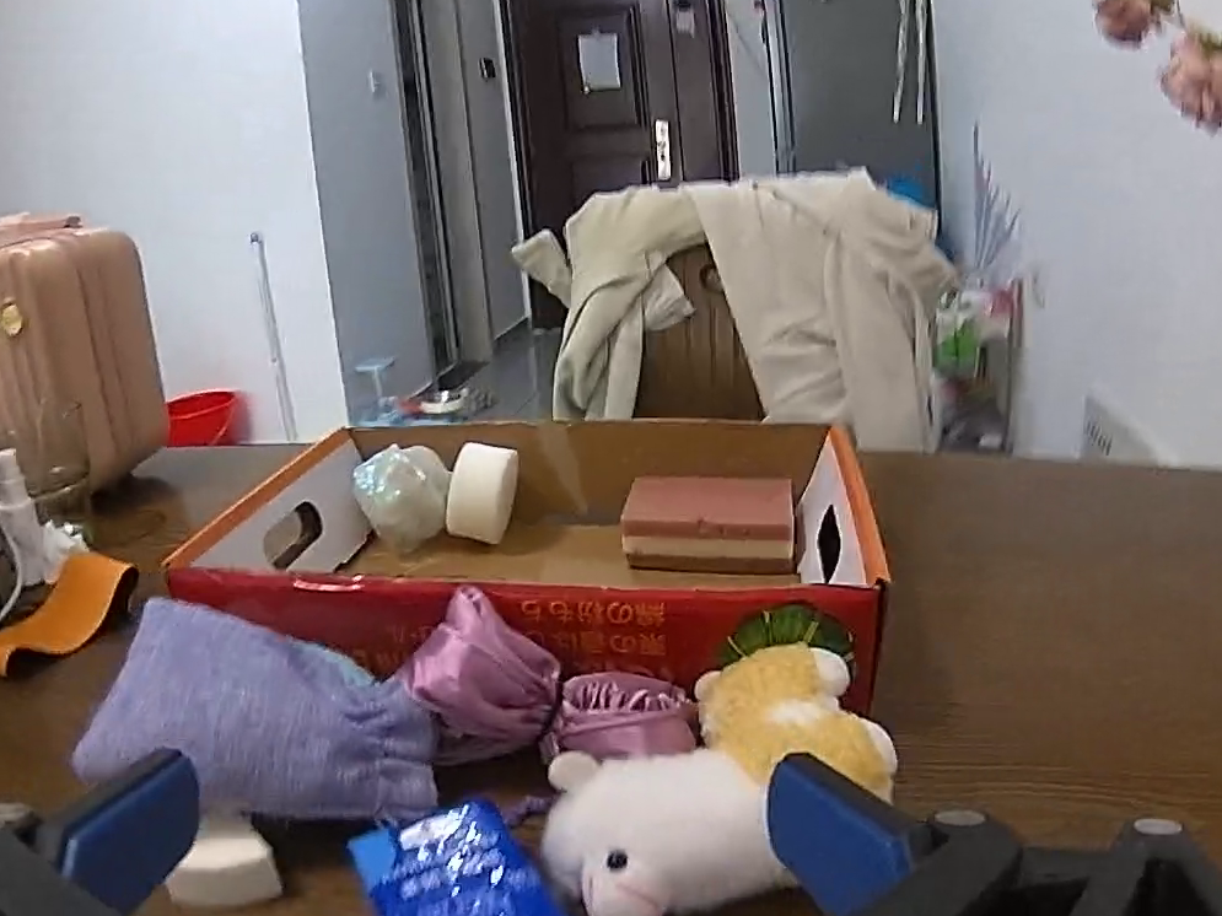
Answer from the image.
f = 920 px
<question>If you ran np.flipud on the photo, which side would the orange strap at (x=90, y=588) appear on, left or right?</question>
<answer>Left</answer>
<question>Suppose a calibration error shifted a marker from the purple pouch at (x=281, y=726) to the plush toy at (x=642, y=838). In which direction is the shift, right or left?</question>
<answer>Right</answer>
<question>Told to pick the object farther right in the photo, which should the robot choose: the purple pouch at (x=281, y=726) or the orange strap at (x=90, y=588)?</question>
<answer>The purple pouch</answer>
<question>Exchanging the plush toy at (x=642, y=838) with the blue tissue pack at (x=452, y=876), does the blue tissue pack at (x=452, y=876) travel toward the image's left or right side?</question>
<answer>Right</answer>
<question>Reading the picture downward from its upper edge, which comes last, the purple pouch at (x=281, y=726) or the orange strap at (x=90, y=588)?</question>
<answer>The purple pouch</answer>
